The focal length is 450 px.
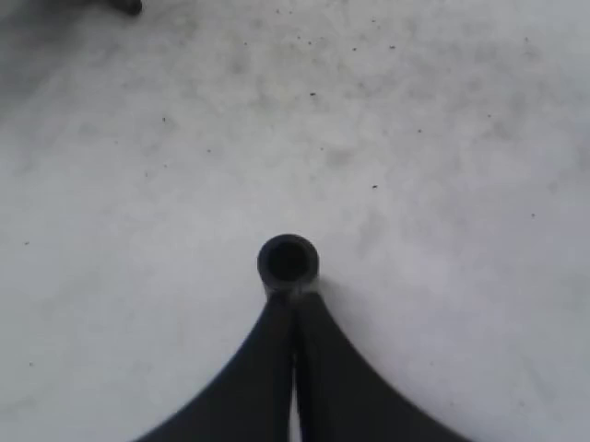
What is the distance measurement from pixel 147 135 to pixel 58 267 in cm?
6.2

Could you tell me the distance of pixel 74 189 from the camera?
179 mm

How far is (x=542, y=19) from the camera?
0.21m

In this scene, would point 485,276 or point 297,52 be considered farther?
point 297,52

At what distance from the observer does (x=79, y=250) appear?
0.17 metres

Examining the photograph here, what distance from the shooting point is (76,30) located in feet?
0.73

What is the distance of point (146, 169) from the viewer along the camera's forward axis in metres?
0.18

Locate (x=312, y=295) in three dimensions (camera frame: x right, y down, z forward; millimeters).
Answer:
(4, 24, 115)

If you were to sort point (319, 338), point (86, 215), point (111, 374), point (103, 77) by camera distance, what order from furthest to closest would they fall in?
point (103, 77) > point (86, 215) > point (111, 374) > point (319, 338)

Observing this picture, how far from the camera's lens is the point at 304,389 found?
9.4 cm

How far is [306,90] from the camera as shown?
0.20m

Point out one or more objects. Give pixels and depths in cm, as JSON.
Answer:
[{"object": "dark sleeve", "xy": [288, 261], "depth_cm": 14.3}]

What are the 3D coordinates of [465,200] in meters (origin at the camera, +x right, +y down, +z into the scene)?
(0.063, 0.000, 0.170)

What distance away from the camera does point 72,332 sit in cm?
15.2

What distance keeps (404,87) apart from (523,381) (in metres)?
0.12

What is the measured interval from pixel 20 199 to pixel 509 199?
0.19 m

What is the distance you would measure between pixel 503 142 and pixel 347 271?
84 millimetres

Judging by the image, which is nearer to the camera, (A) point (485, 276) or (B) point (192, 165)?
(A) point (485, 276)
